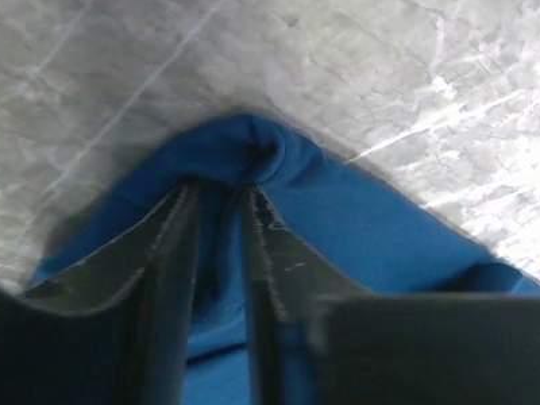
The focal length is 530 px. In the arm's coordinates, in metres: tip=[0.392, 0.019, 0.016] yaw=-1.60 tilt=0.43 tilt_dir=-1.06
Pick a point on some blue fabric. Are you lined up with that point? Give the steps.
Blue fabric: pixel (255, 157)
Where the gripper would land: (217, 190)
Gap right in the image ≈ 0.012 m
Gap up in the image ≈ 0.007 m
Image right, in the arm's axes = (cos(yaw), sin(yaw)) = (cos(-1.60), sin(-1.60)) = (-0.029, -1.000)
Image up, in the arm's axes = (-sin(yaw), cos(yaw)) = (1.000, -0.029)
Move = gap right · image right + gap up · image up = 0.012 · (-0.029, -1.000) + 0.007 · (1.000, -0.029) = (0.007, -0.012) m
Goal = tip + move = (0.392, 0.019) + (0.007, -0.012) = (0.399, 0.007) m
Distance to move = √(0.007² + (-0.012)²) = 0.014 m
Lined up (within 0.02 m)? 0.014 < 0.02, so yes
